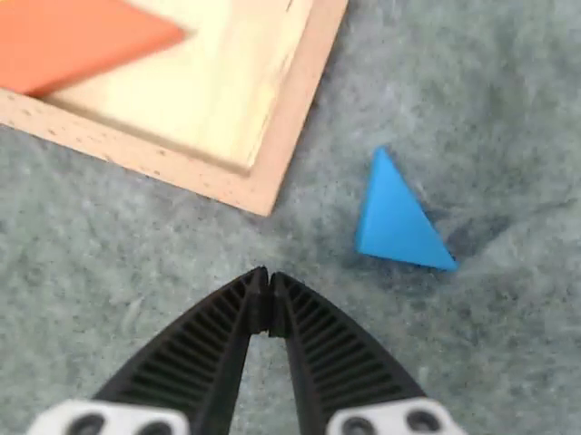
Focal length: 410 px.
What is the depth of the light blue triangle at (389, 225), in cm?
12.9
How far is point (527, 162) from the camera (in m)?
0.14
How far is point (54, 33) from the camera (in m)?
0.12
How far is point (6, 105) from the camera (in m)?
0.11
